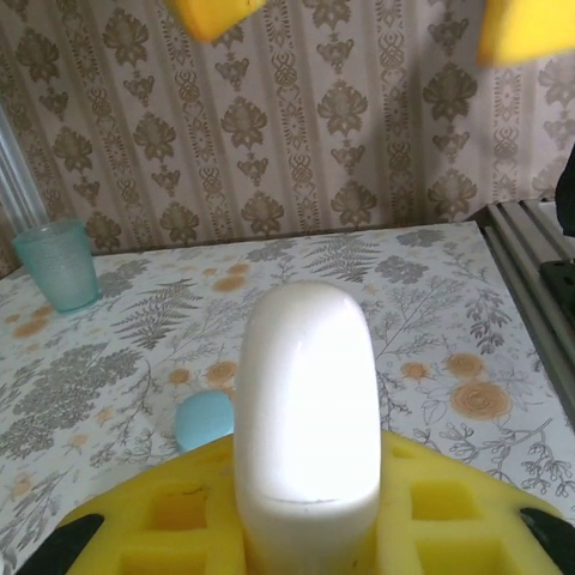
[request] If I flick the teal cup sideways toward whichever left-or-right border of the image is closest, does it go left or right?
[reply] left
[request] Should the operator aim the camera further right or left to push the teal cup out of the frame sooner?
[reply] right
